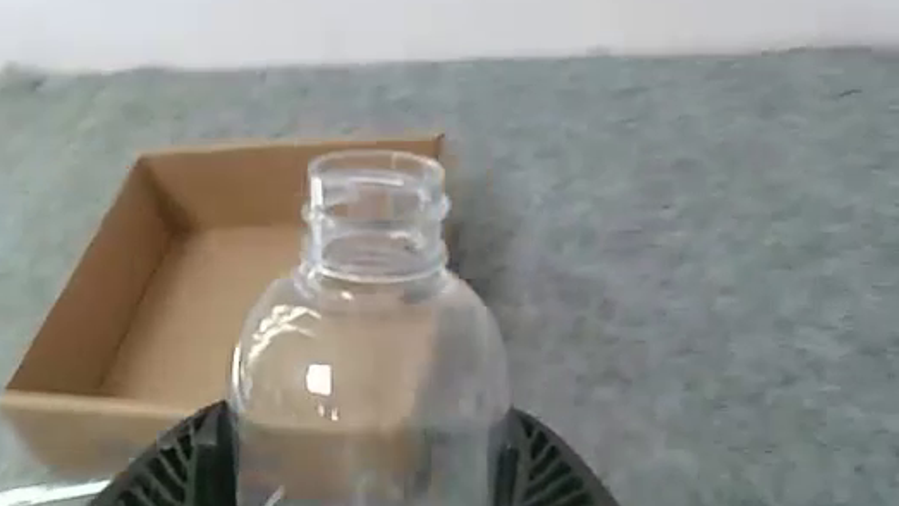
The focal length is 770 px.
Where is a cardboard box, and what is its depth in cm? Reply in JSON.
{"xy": [129, 355], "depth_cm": 36.2}
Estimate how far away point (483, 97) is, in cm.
44.2
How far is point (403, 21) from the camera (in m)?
0.466
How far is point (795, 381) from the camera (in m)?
0.288
